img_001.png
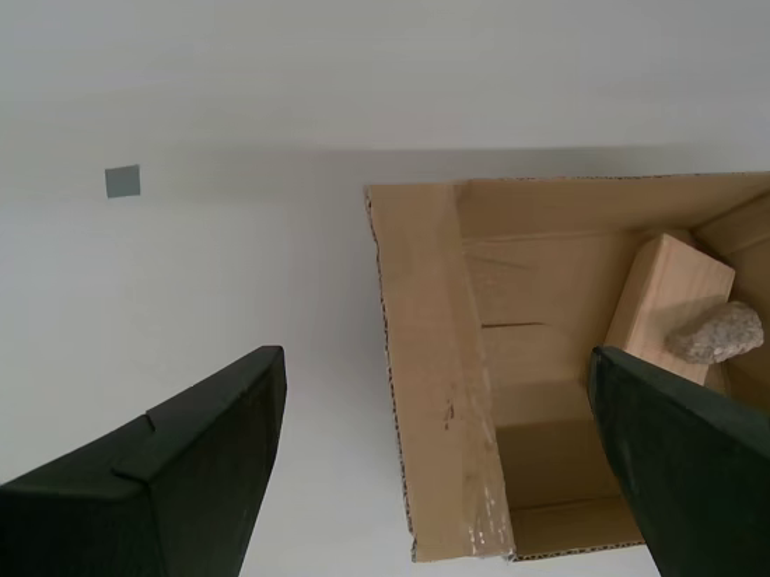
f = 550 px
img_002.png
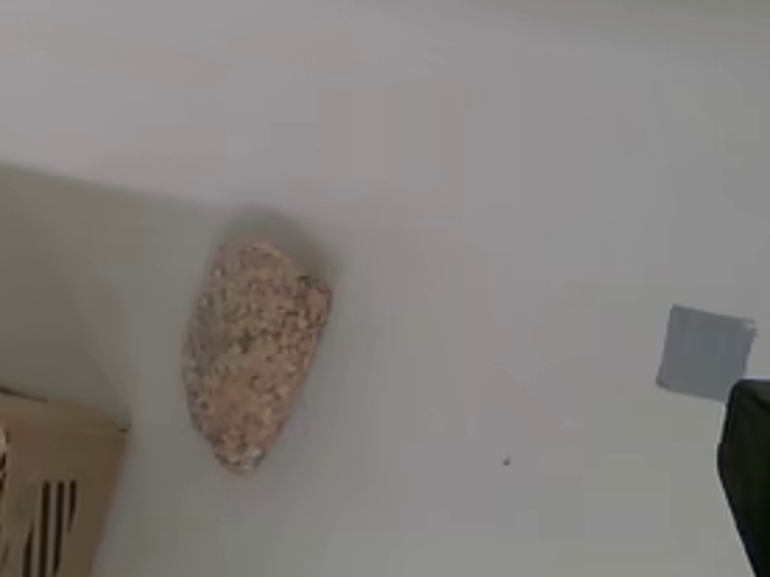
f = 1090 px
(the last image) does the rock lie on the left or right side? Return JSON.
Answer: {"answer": "left"}
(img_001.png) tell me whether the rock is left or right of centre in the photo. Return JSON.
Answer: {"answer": "right"}
